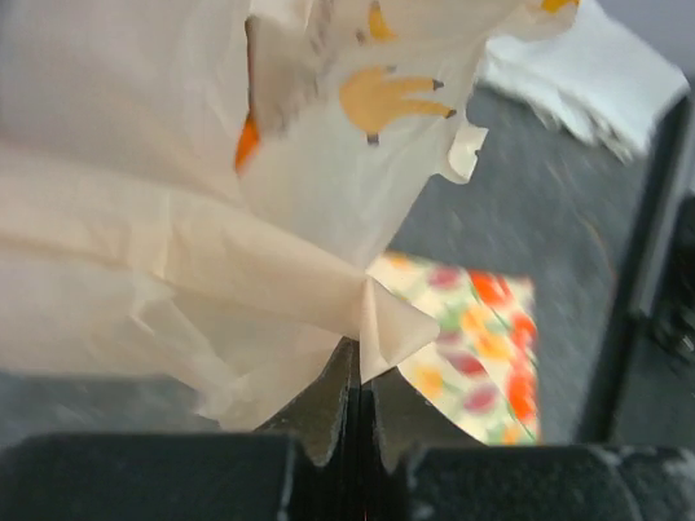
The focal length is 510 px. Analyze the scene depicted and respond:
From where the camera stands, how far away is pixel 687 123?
62.2cm

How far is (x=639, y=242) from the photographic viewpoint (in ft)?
1.757

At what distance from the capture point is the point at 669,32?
0.642 m

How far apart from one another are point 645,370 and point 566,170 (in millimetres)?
220

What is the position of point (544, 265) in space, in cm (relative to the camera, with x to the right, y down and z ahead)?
(19.2, 0.5, 48.9)

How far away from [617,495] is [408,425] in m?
0.052

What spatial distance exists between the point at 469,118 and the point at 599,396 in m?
0.303

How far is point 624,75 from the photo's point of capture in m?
0.566

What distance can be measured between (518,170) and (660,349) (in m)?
0.231

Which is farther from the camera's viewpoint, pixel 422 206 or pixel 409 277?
pixel 422 206

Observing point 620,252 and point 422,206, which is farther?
point 620,252

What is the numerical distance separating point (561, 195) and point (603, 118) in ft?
0.341

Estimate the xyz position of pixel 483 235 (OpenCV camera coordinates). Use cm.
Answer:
(12.9, -2.3, 47.9)

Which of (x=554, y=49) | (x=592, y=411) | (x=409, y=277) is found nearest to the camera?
(x=409, y=277)

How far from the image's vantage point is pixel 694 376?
491 mm

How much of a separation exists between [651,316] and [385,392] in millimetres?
503

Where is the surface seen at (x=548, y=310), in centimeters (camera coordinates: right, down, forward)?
(19.1, 4.8, 47.3)

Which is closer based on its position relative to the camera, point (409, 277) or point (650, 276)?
point (409, 277)

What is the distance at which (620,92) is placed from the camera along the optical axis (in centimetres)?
55.7

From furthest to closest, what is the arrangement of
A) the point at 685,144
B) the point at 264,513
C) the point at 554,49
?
the point at 685,144, the point at 554,49, the point at 264,513

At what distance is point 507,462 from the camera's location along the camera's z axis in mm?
31

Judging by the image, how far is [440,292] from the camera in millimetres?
401

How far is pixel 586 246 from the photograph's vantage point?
511mm
